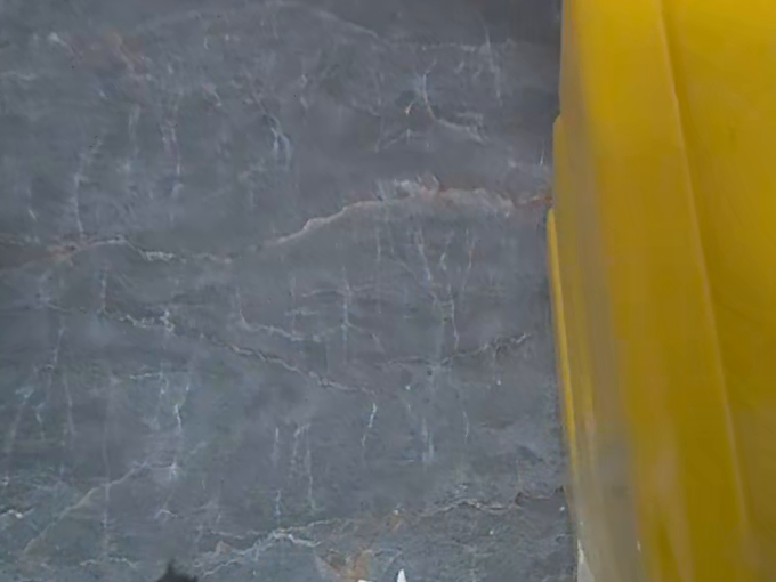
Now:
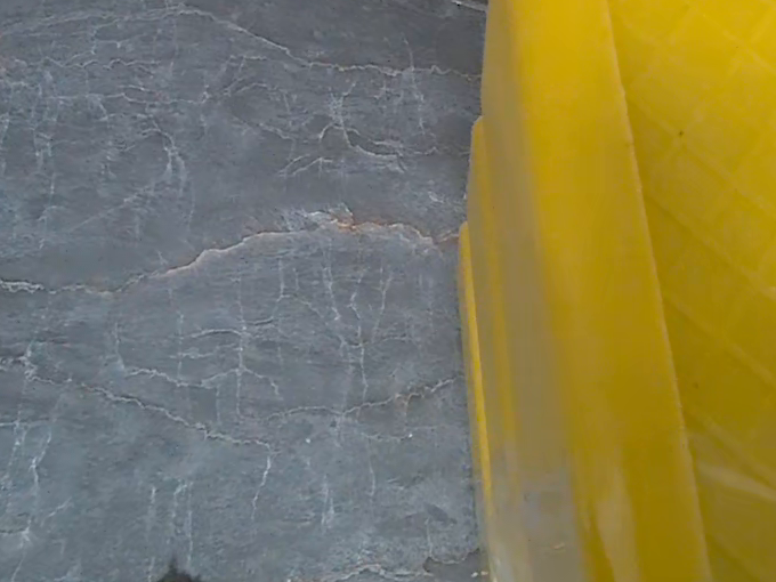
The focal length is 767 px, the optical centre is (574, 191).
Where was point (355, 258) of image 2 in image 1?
[443, 222]
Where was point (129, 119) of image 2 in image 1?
[239, 104]
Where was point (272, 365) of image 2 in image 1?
[373, 321]
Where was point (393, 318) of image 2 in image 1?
[479, 277]
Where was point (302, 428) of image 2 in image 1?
[402, 377]
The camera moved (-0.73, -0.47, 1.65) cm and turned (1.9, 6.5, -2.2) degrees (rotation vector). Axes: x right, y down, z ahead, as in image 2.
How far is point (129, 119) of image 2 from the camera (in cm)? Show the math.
In image 1: (239, 104)
Lens distortion: small
Corrected for the turn = (239, 104) rotated by (-1.9, -6.5, 2.2) degrees = (134, 110)
Parallax in y = 110 − 119 = -9 px, too small to triangulate
Depth ≈ 32.3 cm
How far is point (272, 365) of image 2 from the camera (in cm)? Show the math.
In image 1: (373, 321)
Lens distortion: small, but non-square pixels can throw off triangulation
Depth ≈ 29.9 cm
